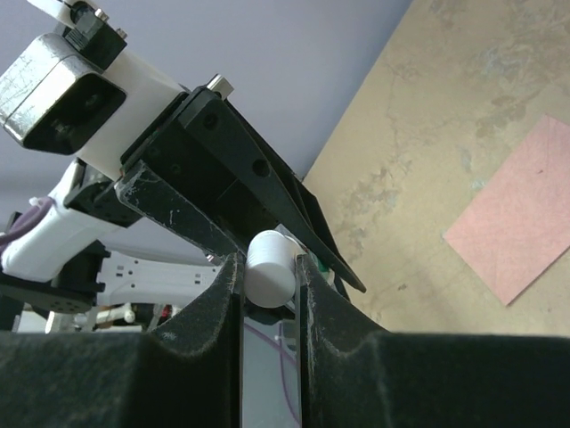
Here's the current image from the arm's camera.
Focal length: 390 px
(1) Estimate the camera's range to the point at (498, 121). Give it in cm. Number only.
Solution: 43.6
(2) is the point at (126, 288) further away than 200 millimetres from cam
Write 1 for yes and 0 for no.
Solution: 1
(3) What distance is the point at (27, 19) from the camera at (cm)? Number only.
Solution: 54.4
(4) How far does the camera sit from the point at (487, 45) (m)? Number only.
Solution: 0.473
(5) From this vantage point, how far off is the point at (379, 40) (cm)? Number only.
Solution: 68.8
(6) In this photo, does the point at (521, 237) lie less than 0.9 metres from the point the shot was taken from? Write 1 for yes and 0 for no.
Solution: 1
